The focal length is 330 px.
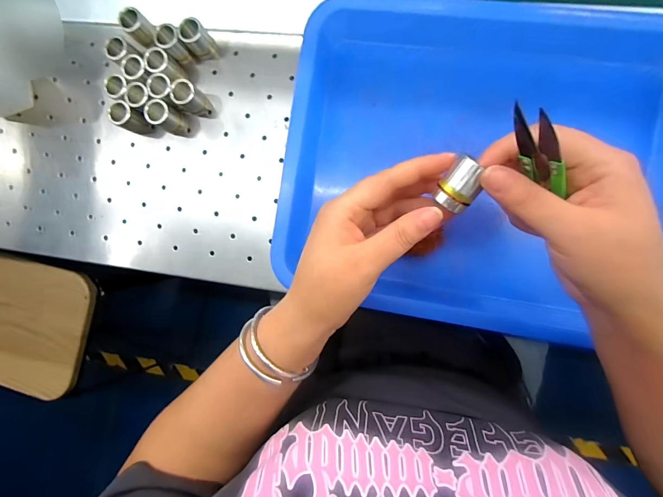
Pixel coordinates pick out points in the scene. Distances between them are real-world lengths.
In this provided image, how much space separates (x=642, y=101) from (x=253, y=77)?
34.0 centimetres

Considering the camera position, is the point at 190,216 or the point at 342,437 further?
the point at 190,216

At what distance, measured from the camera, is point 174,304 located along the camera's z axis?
3.340ft

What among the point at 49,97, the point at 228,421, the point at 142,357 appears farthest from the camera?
the point at 142,357

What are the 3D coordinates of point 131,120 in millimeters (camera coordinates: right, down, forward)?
(-189, -122, 316)

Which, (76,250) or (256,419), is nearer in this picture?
(256,419)

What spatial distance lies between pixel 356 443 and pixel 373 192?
0.16 metres

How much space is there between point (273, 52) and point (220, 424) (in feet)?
1.10

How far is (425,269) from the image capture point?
294 mm

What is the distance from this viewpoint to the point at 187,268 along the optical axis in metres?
0.34

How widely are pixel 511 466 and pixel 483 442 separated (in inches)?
0.78

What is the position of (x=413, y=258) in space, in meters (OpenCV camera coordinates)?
(0.072, 0.009, 0.292)

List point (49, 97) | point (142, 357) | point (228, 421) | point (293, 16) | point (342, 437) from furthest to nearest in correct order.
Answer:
point (142, 357) → point (49, 97) → point (293, 16) → point (228, 421) → point (342, 437)

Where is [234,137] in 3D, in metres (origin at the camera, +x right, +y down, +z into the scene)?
(-0.096, -0.110, 0.328)

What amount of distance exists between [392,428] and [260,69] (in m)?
0.33

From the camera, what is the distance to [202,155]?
0.33 metres

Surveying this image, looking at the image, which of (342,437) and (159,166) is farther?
(159,166)

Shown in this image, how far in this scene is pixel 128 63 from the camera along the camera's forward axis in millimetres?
307

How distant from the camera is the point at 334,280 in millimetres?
199

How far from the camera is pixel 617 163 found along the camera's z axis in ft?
0.54

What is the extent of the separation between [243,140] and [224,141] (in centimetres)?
2.0

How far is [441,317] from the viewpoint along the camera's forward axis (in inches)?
11.38

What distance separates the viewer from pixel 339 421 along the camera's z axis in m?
0.23
